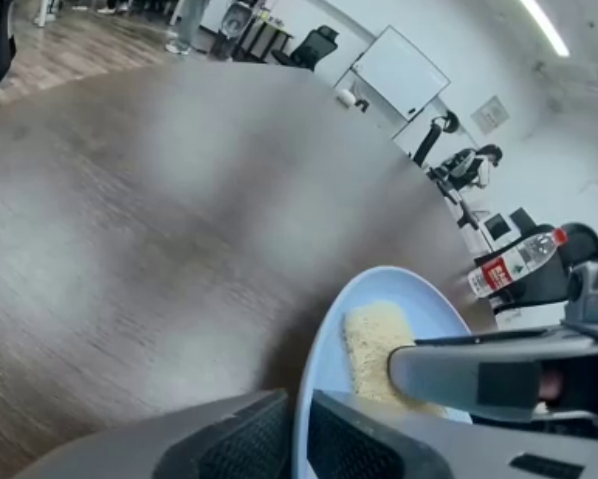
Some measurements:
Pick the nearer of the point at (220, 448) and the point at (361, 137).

The point at (220, 448).

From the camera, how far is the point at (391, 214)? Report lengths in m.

About 0.350 m.

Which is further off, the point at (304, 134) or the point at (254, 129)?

The point at (304, 134).

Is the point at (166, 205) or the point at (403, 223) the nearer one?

The point at (166, 205).

